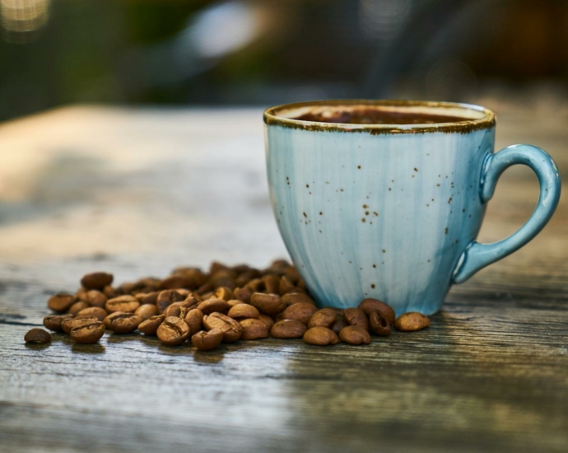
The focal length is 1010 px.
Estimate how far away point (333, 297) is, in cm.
31.8
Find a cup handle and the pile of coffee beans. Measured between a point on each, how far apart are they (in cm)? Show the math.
Cup handle: pixel (532, 224), depth ≈ 30.3 cm
Pile of coffee beans: pixel (216, 309), depth ≈ 30.7 cm
Difference across the image ≈ 9.9 cm
Depth difference = 30.7 − 30.3 = 0.4 cm
Total distance = √(difference across the image² + depth difference²) = √(9.9² + 0.4²) = 9.9 cm
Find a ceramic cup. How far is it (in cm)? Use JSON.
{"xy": [393, 199], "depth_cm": 29.7}
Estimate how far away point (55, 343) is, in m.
0.295
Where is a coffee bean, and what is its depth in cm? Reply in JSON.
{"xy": [224, 326], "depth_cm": 29.4}
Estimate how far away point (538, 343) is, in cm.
29.4
